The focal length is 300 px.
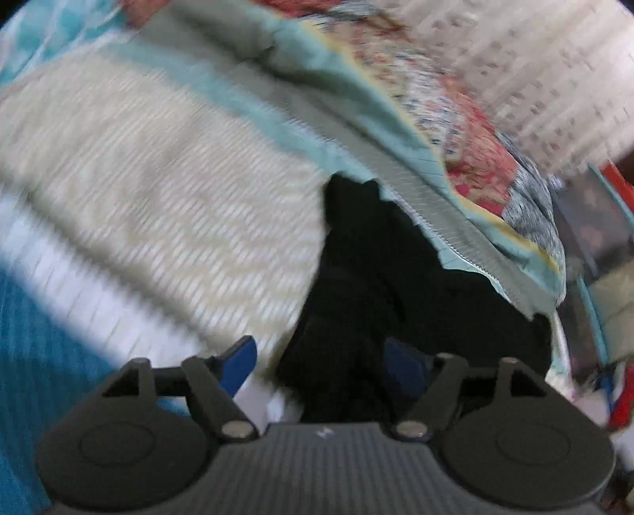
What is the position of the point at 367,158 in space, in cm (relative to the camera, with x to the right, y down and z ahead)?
(7.3, -19.5, 47.1)

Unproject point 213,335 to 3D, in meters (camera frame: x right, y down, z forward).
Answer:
(-0.077, 0.043, 0.193)

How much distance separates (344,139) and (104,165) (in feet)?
1.216

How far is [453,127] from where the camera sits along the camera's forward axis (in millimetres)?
535

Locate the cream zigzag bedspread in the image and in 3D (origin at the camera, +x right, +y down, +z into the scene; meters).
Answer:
[159, 178], at (-0.148, -0.084, 0.224)

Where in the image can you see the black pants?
(380, 277)

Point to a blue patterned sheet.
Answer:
(36, 357)

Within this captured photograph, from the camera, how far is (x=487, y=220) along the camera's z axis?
1.997 ft

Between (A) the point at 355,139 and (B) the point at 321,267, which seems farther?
(A) the point at 355,139

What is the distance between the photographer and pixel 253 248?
0.253m

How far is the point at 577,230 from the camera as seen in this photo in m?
0.940

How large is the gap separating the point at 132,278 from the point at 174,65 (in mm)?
371

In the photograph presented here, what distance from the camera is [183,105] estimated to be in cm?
29.6

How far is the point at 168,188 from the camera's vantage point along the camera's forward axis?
22.4 centimetres

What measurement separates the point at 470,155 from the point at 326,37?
395 millimetres

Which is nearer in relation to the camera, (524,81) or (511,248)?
(511,248)

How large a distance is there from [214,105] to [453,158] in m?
0.473

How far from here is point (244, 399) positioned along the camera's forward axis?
18.5cm

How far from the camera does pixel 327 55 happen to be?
0.437 metres

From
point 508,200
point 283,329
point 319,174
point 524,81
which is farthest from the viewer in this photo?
point 524,81
